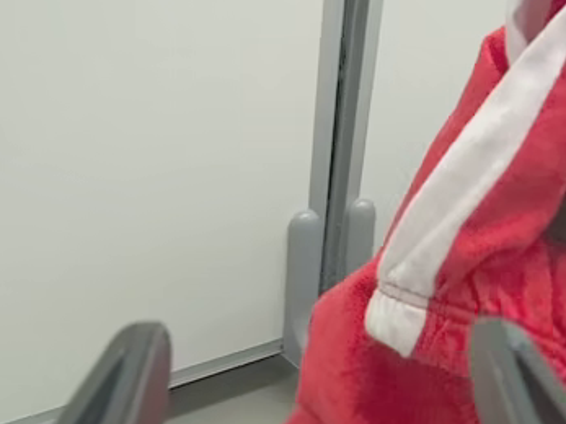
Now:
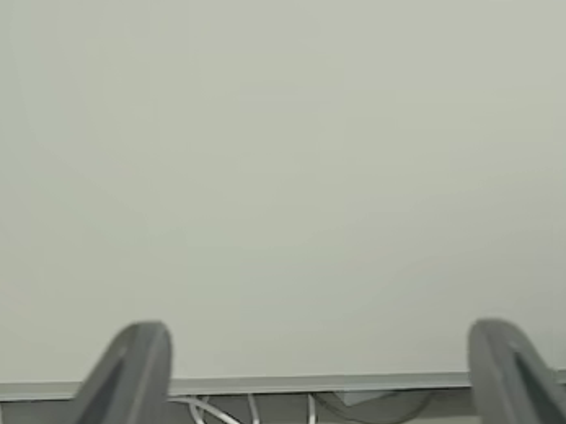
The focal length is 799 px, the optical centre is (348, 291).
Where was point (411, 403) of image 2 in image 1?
hidden
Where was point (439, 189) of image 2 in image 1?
[76, 201]
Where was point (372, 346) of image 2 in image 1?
[54, 378]
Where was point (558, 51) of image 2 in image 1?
[161, 36]
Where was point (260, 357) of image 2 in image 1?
out of view
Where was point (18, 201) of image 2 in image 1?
out of view
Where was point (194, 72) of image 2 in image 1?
out of view
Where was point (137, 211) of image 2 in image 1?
out of view
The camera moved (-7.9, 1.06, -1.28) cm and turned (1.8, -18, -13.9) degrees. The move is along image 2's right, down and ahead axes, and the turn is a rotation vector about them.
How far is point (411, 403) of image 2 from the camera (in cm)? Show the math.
Match in image 1: hidden, so can't triangulate
Depth ≈ 95.1 cm
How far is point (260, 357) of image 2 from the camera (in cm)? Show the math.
Match in image 1: out of view, so can't triangulate
Depth ≈ 82.6 cm
